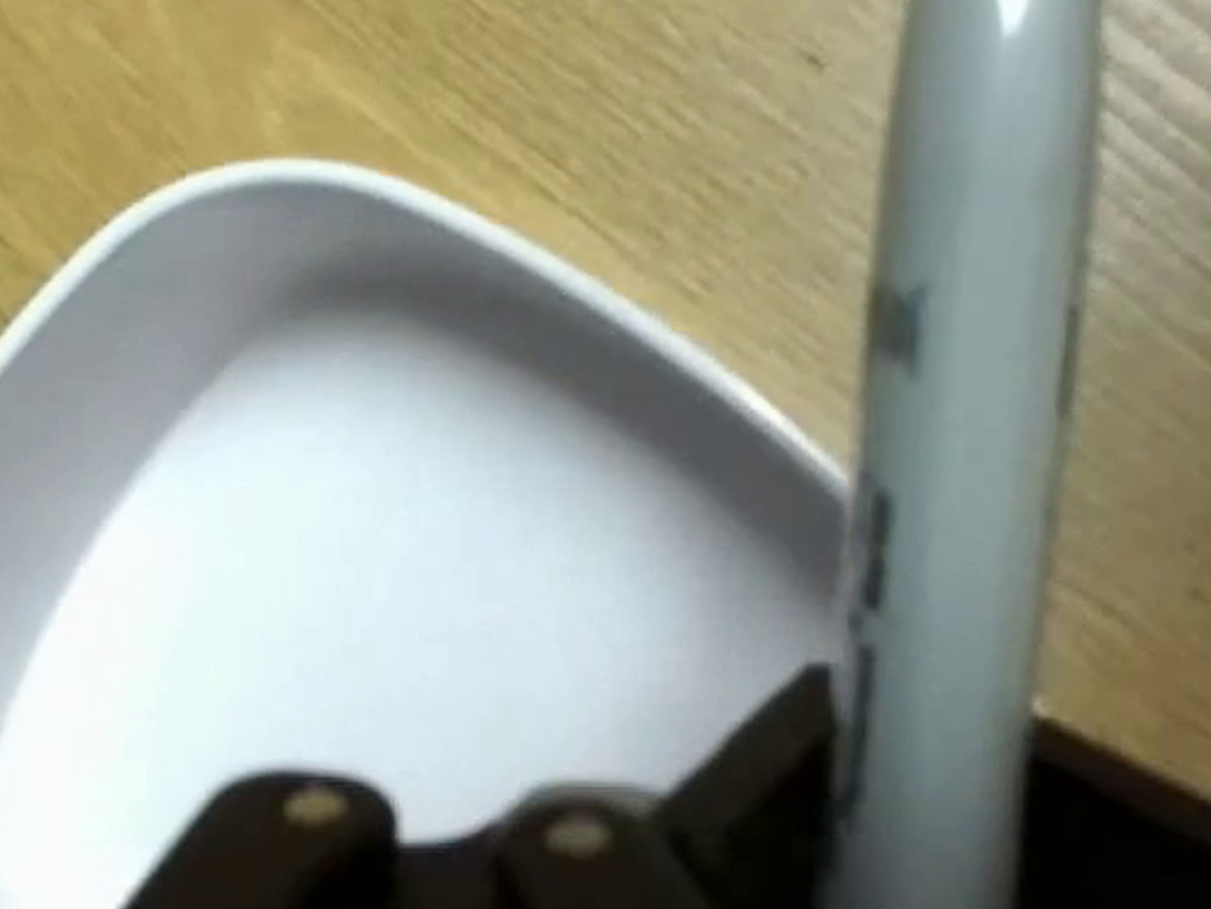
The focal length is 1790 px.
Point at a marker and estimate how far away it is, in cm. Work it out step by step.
Pixel: (961, 488)
Opposite edges: (850, 519), (1055, 529)
Span in the image = √((1055 − 850)² + (529 − 519)²) = 205 px
Real span ≈ 1.5 cm
Depth = focal length × real span / span in the image = 1790 × 1.5 / 205 = 13.1 cm
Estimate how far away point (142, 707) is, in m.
0.331
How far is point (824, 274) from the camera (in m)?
0.293
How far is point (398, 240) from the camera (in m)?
0.283
